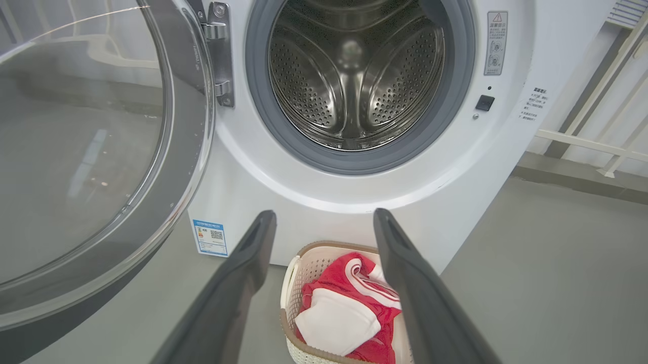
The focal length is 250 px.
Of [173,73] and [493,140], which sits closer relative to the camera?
[173,73]

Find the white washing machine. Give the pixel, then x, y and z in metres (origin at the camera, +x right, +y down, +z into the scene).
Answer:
(456, 167), at (0.233, -0.013, 0.429)

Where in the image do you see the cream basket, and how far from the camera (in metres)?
(291, 273), 0.439 metres

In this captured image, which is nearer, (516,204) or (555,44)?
(555,44)

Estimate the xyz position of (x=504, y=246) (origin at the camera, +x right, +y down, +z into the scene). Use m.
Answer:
(0.598, 0.238, 0.796)

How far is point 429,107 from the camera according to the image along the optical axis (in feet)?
1.325

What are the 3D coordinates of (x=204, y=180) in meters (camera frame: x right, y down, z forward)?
(-0.233, 0.011, 0.476)

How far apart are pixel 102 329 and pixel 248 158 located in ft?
1.425

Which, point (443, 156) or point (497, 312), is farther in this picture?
point (497, 312)

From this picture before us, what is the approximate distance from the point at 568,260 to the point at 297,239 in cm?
91.1

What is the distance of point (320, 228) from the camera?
52.0cm

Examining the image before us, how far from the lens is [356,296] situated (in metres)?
0.469

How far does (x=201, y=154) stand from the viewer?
0.258 metres

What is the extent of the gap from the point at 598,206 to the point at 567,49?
4.216 ft

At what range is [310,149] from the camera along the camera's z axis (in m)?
0.444

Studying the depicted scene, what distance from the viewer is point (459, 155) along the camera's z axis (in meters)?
0.422

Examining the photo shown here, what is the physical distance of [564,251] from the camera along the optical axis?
807 mm

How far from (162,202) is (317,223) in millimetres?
304

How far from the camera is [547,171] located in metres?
1.164
